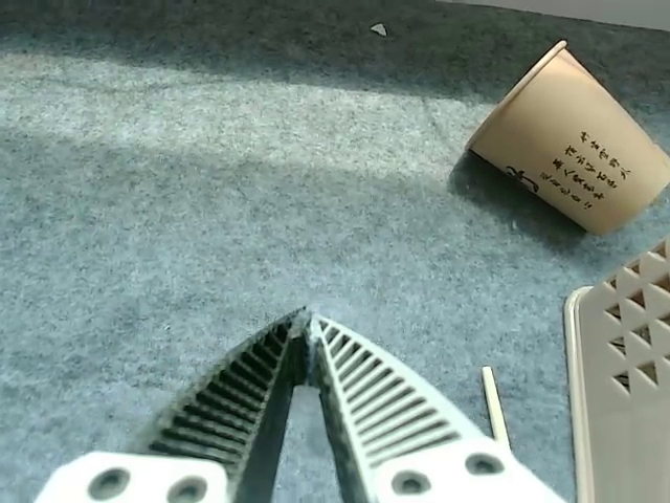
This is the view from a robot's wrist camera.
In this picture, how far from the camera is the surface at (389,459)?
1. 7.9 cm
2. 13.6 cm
1. 7.9 cm
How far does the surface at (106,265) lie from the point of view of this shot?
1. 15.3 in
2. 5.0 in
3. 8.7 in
3. 8.7 in
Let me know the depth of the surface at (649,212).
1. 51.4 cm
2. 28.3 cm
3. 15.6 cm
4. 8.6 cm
2. 28.3 cm
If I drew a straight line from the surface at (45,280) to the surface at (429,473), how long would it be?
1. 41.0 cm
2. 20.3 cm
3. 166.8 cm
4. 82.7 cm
2. 20.3 cm
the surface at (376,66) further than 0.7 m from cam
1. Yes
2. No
2. No
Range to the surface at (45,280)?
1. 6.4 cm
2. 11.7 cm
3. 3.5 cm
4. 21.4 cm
4. 21.4 cm
